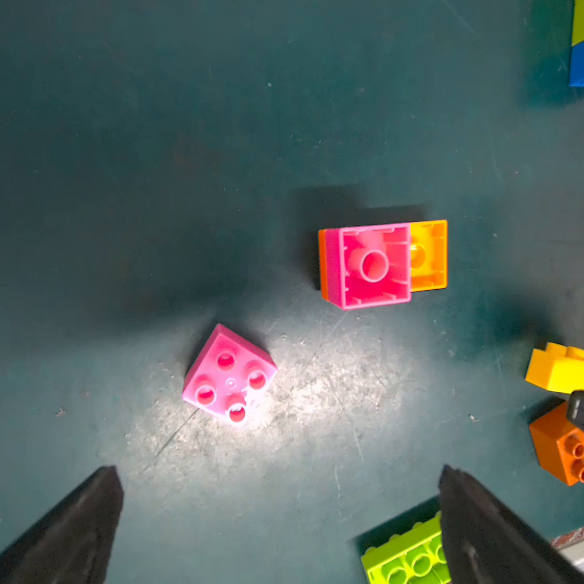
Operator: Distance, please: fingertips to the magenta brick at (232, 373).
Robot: 6.1 cm
